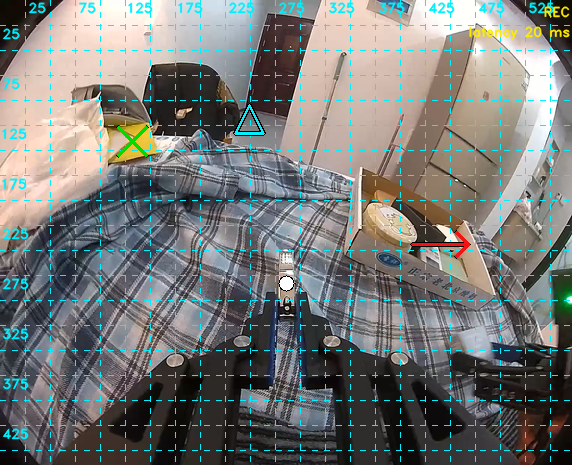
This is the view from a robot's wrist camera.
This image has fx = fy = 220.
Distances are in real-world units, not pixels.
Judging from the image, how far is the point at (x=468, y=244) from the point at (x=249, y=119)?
367.2 cm
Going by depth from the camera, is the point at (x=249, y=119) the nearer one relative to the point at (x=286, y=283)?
no
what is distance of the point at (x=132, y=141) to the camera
26.4 cm
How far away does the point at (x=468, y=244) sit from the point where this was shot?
28.9 cm
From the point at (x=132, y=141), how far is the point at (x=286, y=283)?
33.5 cm
